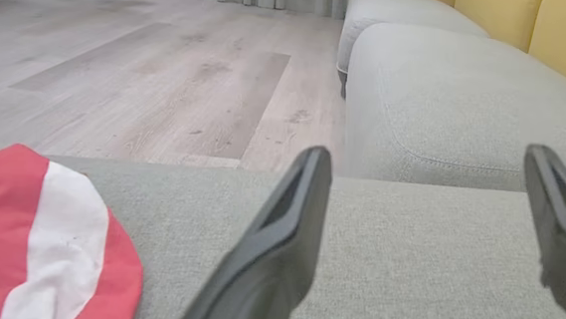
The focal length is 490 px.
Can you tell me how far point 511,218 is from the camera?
392 millimetres

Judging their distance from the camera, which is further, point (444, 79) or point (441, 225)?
point (444, 79)

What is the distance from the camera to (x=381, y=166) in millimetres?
673

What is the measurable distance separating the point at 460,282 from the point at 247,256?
0.860 feet

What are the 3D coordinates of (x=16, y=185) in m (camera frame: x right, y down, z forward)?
(-0.147, 0.014, 0.326)

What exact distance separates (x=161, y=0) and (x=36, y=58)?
1530 mm

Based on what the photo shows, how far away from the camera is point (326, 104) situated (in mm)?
1791

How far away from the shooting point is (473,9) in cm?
219.5

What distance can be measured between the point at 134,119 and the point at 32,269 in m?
1.275

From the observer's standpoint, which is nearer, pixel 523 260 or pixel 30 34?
pixel 523 260

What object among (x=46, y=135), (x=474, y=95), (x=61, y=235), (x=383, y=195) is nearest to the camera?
(x=61, y=235)

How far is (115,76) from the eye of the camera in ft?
6.076

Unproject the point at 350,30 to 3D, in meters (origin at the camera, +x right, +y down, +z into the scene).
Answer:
(0.241, -0.474, 1.769)

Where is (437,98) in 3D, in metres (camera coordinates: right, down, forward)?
(0.250, -0.100, 0.770)

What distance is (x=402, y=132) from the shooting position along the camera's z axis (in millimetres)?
690

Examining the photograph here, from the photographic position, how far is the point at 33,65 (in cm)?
187.6

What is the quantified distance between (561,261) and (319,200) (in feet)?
0.150

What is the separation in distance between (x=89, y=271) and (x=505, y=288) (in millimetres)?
245

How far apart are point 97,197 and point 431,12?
1903mm

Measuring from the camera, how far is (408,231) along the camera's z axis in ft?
1.198

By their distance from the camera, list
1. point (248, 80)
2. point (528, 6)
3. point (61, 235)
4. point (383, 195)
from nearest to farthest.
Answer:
point (61, 235) < point (383, 195) < point (528, 6) < point (248, 80)

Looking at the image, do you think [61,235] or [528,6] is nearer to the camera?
[61,235]

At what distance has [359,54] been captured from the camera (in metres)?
1.350
